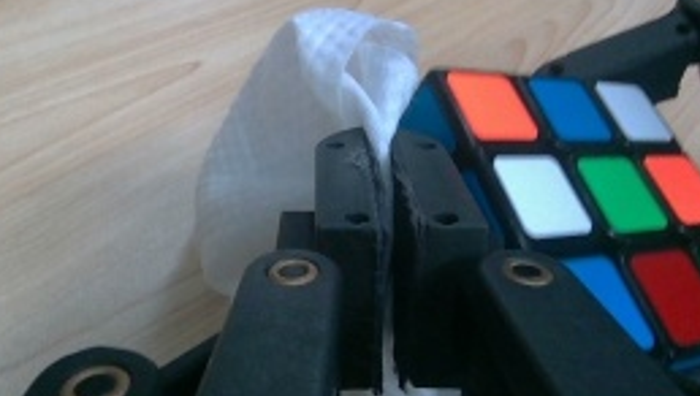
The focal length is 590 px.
Which lies at the greater depth: pixel (123, 234) or the white wipe @ (316, 107)?
Options: pixel (123, 234) | the white wipe @ (316, 107)
Answer:
pixel (123, 234)
Taking depth into account, what's the distance between the white wipe @ (316, 107) and pixel (565, 372)?
Options: 1.6 cm | 5.7 cm | 3.0 cm
Answer:
5.7 cm
I'm trying to tell which is farther from the camera, pixel (373, 199) or pixel (565, 372).
Options: pixel (373, 199) | pixel (565, 372)
Answer:
pixel (373, 199)
Between pixel (492, 145) and pixel (495, 318), which is nearer the lens?
Options: pixel (492, 145) | pixel (495, 318)
Answer:
pixel (495, 318)
Depth-wise, which is further back, pixel (55, 126) or pixel (212, 71)?
Options: pixel (55, 126) | pixel (212, 71)
Answer:
pixel (212, 71)
Give me the direct distance from pixel (495, 318) to pixel (123, 234).
Options: 8.0 cm | 4.7 cm | 13.9 cm | 2.7 cm
Answer:
13.9 cm
Can you measure pixel (212, 71) to pixel (373, 199)?
Options: 16.2 cm | 4.3 cm | 8.4 cm | 2.2 cm
Answer:
16.2 cm
Checking: how far is pixel (55, 126) from pixel (492, 145)?
Options: 14.9 cm | 52.0 cm | 97.2 cm | 27.8 cm
Answer:
14.9 cm
